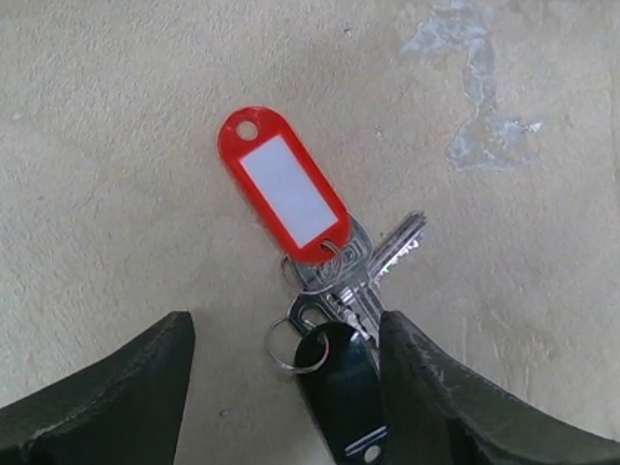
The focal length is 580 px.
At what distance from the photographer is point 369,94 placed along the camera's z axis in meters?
0.175

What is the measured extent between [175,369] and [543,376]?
0.411 feet

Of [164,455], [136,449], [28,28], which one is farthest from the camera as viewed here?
[28,28]

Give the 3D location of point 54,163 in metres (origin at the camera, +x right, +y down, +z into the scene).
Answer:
(-0.066, -0.018, 0.148)

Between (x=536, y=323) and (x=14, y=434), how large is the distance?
0.162m

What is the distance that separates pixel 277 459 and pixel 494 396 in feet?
0.293

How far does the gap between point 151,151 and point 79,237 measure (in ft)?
0.096

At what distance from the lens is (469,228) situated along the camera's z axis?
183mm

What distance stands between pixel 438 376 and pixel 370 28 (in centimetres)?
11.7

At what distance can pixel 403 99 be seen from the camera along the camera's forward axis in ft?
0.584

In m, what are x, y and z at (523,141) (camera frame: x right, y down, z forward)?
(0.071, -0.030, 0.191)

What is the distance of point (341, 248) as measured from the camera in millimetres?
165

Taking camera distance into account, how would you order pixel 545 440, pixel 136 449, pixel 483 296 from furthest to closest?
pixel 483 296, pixel 136 449, pixel 545 440

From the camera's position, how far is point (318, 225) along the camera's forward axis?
6.42 inches

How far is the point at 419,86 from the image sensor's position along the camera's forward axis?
0.180m

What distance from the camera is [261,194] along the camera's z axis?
0.526 feet

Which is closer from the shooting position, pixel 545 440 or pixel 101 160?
pixel 545 440

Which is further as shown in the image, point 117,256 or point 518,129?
point 518,129

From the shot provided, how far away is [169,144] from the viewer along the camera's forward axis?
0.156 meters

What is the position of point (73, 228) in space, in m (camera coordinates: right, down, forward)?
(-0.061, -0.001, 0.148)

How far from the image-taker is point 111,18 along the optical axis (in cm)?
15.3

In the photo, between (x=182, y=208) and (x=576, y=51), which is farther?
(x=576, y=51)

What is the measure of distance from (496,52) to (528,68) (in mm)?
13
